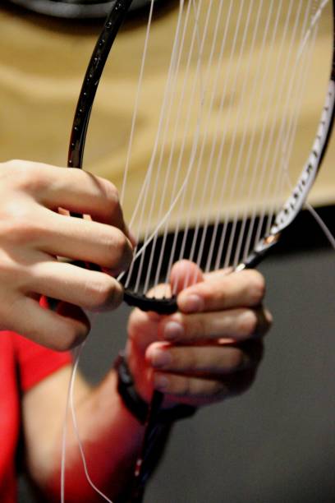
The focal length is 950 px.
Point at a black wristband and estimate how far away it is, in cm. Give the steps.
Position in the image: (139, 402)
Opposite edges: (114, 367), (176, 420)
Size in the image = √((176 - 114)² + (420 - 367)²) = 82 px
Real size ≈ 6.0 cm
Depth = focal length × real size / size in the image = 950 × 6.0 / 82 = 69.5 cm
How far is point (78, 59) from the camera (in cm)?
74.2
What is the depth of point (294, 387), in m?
0.765
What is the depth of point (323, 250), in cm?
80.0
